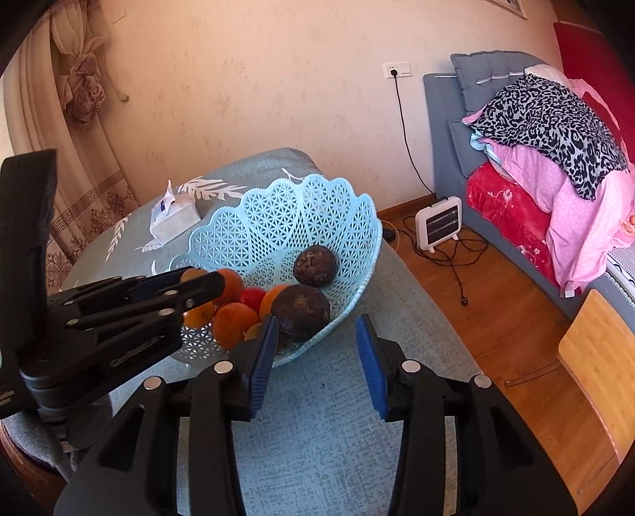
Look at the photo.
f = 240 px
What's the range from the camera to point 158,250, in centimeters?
about 37.5 cm

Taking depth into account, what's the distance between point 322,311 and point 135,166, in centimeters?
about 131.4 cm

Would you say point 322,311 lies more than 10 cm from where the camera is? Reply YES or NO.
YES

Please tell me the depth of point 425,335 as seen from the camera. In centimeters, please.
about 15.6 cm

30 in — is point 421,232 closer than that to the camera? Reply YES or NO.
NO

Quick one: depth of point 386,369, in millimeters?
about 78 mm

